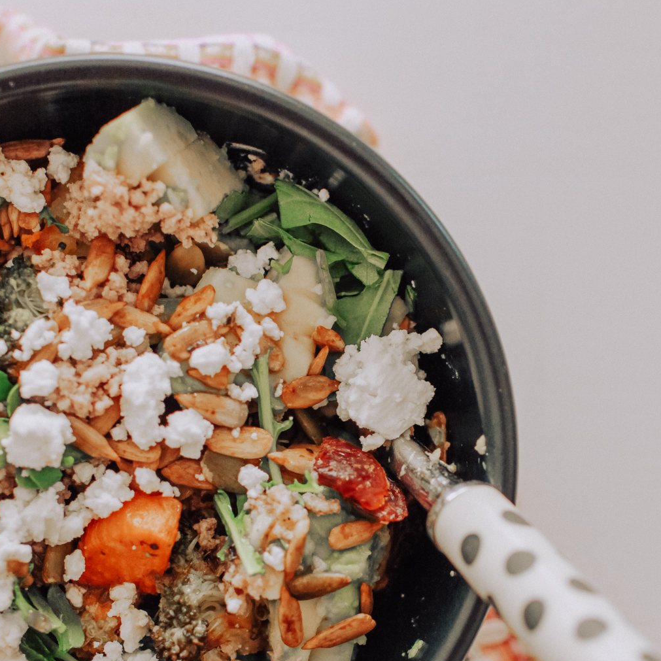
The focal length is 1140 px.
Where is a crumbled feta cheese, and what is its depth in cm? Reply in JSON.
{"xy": [384, 384], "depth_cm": 21.4}
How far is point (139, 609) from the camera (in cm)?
21.6
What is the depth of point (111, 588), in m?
0.213
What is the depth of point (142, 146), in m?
0.206
